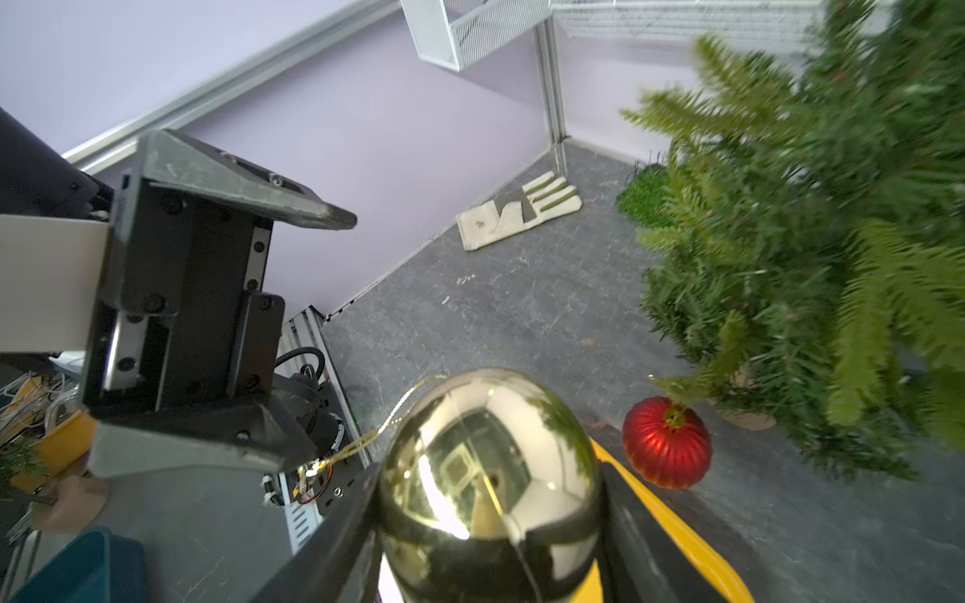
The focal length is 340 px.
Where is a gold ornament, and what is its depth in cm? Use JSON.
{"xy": [490, 486], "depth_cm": 7.1}
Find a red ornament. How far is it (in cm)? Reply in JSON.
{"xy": [665, 432], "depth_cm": 24.2}
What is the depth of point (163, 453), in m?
0.13
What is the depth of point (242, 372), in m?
0.16
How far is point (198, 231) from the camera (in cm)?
14.3
